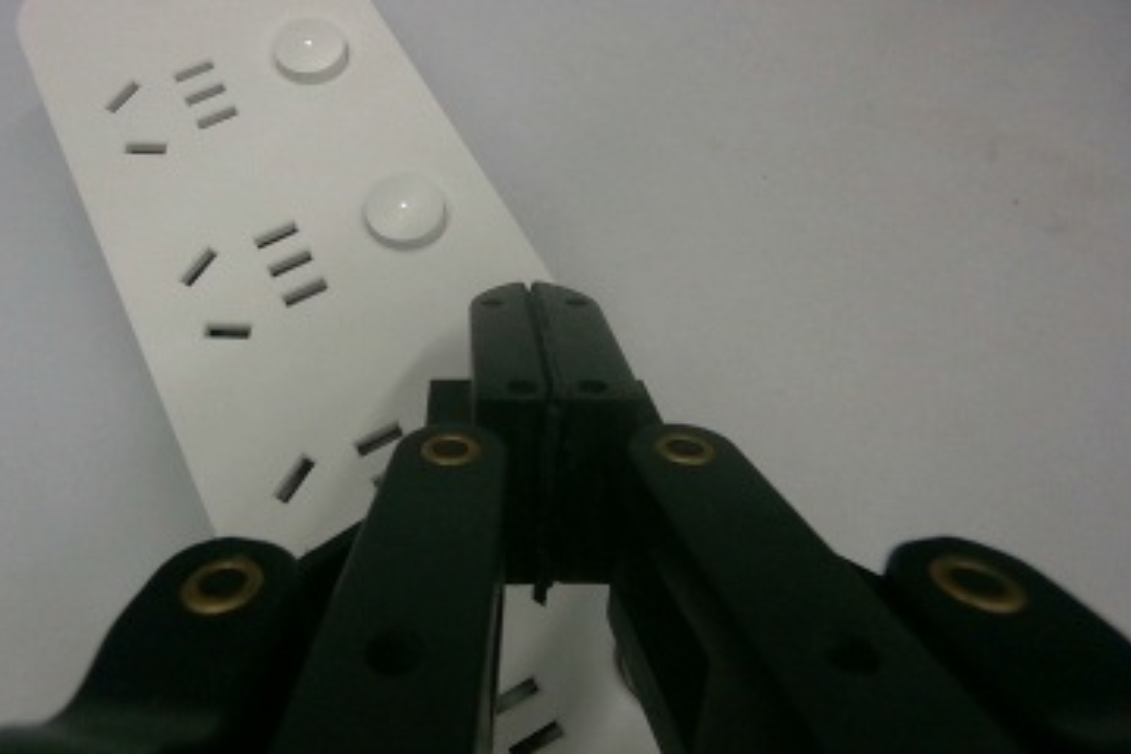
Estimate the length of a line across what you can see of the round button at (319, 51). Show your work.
Actual size ≈ 1.4 cm
Edges: (274, 51), (347, 51)
Size in the image = 347 − 274 = 73 px
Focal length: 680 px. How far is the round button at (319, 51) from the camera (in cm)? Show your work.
Depth = focal length × actual size ÷ size in the image = 680 × 1.4 ÷ 73 = 13.0 cm
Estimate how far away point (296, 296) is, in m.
0.117
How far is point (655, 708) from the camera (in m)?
0.072
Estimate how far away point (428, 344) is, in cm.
11.4
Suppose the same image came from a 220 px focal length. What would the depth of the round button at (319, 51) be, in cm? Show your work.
Depth = focal length × actual size ÷ size in the image = 220 × 1.4 ÷ 73 = 4.2 cm
